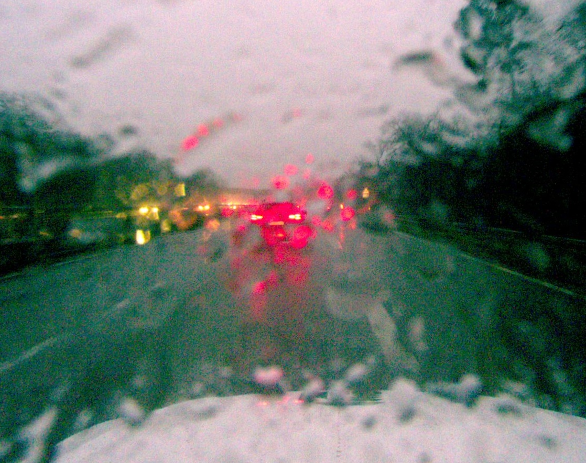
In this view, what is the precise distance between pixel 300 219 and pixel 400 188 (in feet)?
115

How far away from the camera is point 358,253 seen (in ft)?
165

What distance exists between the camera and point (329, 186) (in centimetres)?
5051

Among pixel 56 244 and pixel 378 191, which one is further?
pixel 378 191

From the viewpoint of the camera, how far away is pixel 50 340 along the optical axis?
6059 mm

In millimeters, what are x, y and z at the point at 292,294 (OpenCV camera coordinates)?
(28, 1036, 8684)

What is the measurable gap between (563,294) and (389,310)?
11.0ft

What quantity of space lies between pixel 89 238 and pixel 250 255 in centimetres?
728

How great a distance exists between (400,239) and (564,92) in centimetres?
2714

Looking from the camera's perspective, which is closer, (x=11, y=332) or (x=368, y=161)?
(x=11, y=332)

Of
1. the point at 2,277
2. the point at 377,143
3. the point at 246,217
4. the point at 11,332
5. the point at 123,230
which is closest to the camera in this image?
the point at 11,332

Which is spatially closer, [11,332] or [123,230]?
[11,332]

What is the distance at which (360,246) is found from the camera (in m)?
50.3

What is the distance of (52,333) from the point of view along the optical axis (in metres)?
6.20

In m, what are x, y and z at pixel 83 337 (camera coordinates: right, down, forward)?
(-2.43, 1.21, 6.30)

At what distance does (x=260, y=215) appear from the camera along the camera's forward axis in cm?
1613

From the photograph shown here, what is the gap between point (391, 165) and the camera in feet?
162

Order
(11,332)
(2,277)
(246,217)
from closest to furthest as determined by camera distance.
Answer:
(11,332) < (2,277) < (246,217)

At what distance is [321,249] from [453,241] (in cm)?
527

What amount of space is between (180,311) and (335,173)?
144ft

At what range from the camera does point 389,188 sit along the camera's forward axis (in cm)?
4964

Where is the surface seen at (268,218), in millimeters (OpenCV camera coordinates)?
(-716, -428, 16068)

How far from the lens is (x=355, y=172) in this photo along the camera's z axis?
164ft
